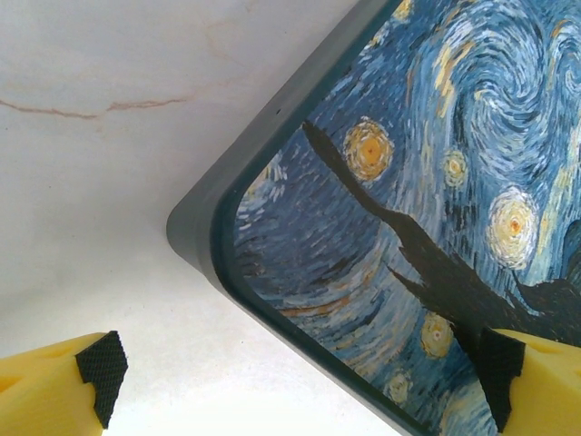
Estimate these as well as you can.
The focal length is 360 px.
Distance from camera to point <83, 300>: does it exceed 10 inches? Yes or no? No
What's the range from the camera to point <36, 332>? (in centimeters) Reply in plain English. The distance from the camera to point <36, 332> is 10.9 centimeters.
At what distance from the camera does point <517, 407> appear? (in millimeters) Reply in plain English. Point <517, 407> appears at a camera distance of 78 millimeters.
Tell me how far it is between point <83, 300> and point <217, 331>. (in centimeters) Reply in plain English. In the real scene, point <83, 300> and point <217, 331> are separated by 4.7 centimeters, point to point.
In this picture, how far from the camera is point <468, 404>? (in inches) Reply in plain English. From the viewpoint of this photo, point <468, 404> is 3.5 inches away.
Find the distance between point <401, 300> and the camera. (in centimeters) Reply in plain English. Point <401, 300> sits 8.1 centimeters from the camera.
